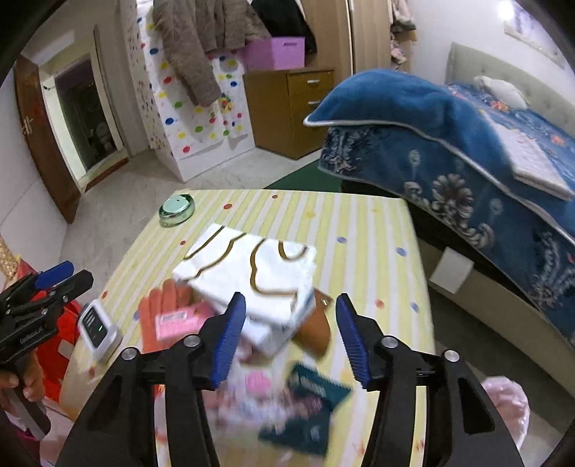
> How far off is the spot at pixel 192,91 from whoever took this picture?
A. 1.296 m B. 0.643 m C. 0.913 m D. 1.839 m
C
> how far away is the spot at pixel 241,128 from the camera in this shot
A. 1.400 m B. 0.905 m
A
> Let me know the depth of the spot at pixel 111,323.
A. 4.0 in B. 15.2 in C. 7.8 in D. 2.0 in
C
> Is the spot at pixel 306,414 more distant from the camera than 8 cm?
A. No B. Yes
B
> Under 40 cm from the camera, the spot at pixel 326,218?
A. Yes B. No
A
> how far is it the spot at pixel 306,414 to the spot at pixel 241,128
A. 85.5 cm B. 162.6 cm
B
